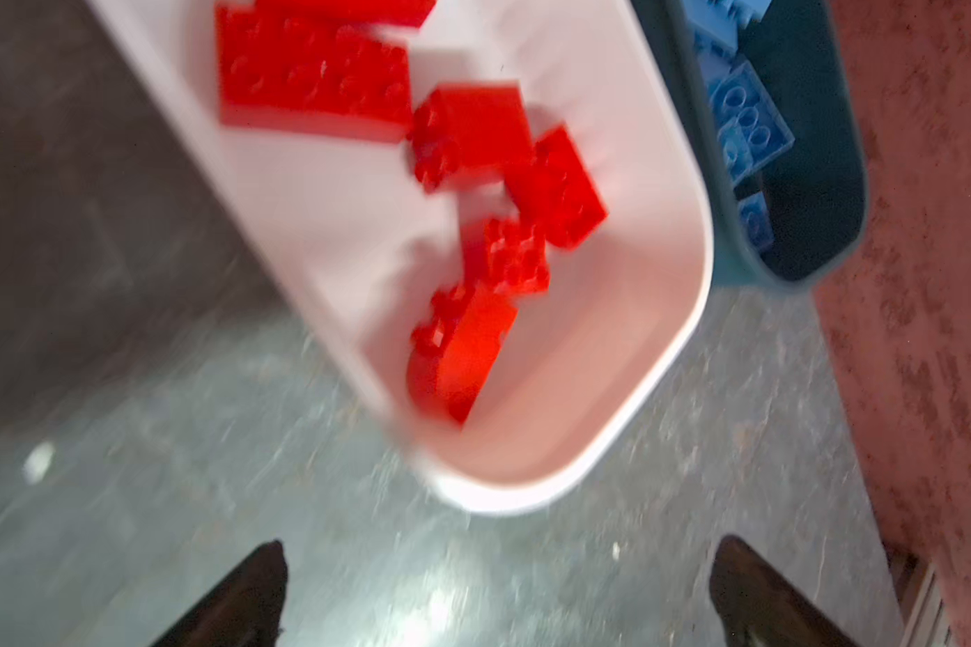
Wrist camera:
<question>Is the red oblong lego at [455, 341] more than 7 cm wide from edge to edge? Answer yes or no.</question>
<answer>no</answer>
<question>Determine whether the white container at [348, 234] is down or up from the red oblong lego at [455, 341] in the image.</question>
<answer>up</answer>
